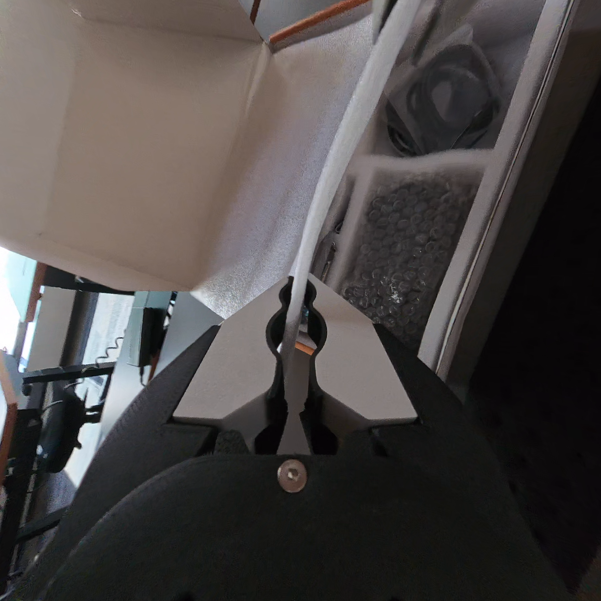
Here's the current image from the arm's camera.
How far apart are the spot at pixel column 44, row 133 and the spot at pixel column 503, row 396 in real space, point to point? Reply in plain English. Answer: It comes to 24.8 inches.
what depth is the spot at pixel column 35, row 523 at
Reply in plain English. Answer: Approximately 60.4 inches.
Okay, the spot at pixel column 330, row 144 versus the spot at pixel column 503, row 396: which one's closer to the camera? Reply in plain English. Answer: The spot at pixel column 503, row 396 sits closer.
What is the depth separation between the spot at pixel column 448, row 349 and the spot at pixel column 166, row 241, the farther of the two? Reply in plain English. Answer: The spot at pixel column 166, row 241 sits 4.4 inches further back.
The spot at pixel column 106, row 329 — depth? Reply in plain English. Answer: It's 90.7 inches away.
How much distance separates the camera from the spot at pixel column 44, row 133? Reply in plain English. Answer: About 14.0 inches.
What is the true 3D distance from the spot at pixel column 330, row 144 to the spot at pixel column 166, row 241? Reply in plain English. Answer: 9.5 inches or so.
